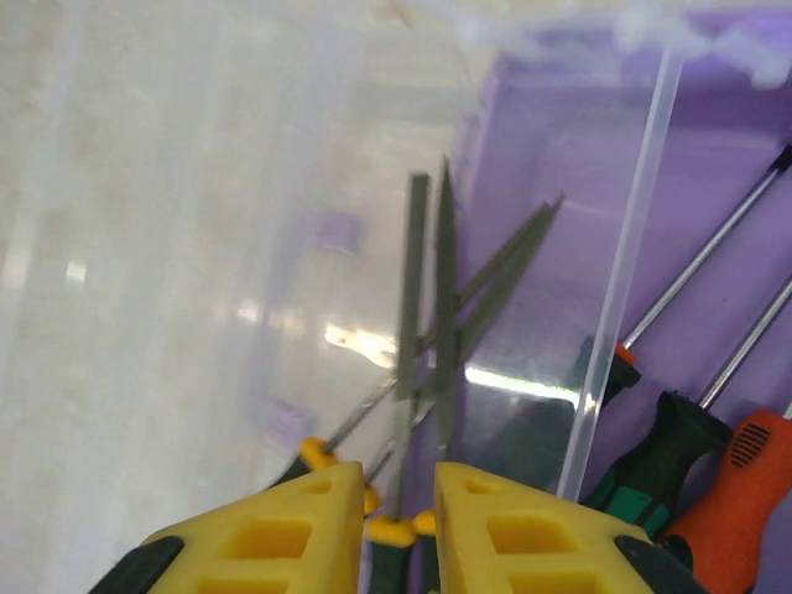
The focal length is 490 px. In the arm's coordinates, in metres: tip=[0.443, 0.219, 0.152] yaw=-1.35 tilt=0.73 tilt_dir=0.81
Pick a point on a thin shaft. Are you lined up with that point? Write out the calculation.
Thin shaft: pixel (780, 302)
Going straight down, the gripper lands at: (497, 438)
Offset right in the picture: about 0.092 m
Offset up in the picture: about 0.046 m
Picture right, in the arm's axes = (cos(yaw), sin(yaw)) = (cos(-1.35), sin(-1.35)) = (0.219, -0.976)
Picture up, in the arm's axes = (-sin(yaw), cos(yaw)) = (0.976, 0.219)
Move = offset right * picture right + offset up * picture up = 0.092 * (0.219, -0.976) + 0.046 * (0.976, 0.219) = (0.065, -0.080) m
New position = tip + move = (0.443, 0.219) + (0.065, -0.080) = (0.508, 0.139) m
Length of the move = sqrt(0.065^2 + (-0.080)^2) = 0.103 m
Lined up (within 0.02 m)? 0.103 >= 0.02, so no
